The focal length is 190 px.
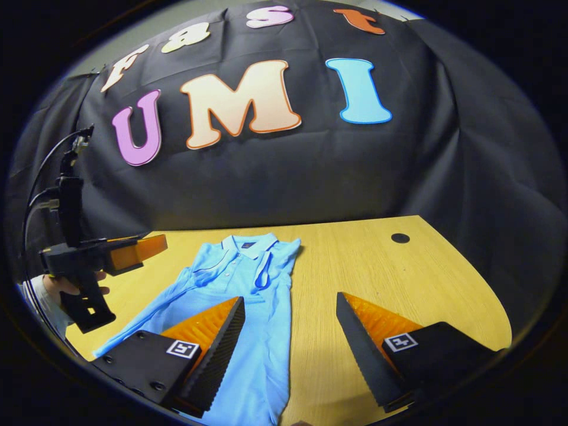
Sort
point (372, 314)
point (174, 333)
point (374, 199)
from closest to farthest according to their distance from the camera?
point (174, 333) < point (372, 314) < point (374, 199)

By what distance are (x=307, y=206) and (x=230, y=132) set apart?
0.343 meters

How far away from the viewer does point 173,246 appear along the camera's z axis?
1.836 ft

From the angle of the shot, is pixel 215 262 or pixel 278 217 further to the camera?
pixel 278 217

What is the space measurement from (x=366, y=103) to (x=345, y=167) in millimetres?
241

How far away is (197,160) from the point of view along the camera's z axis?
1.721 ft

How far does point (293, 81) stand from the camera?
42.2 centimetres

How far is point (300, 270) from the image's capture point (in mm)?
397

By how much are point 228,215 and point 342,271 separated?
16.32 inches

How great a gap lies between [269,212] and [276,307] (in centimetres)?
36.1

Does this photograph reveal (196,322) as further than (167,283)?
No

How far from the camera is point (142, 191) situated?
22.74 inches

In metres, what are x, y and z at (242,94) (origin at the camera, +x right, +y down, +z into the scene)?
(-0.121, -0.385, 0.434)

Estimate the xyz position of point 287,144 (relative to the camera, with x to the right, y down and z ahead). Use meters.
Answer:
(0.010, -0.216, 0.497)

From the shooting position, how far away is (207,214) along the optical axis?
2.026 ft

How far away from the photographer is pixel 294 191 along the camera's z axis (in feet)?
1.839

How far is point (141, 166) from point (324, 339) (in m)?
0.782

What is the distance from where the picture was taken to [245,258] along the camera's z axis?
0.460m

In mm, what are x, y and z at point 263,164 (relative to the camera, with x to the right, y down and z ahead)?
(-59, -159, 524)

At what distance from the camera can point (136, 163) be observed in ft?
1.696

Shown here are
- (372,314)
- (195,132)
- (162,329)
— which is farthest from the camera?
(195,132)

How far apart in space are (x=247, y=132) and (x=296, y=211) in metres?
0.308

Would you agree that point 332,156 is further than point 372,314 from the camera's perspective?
Yes
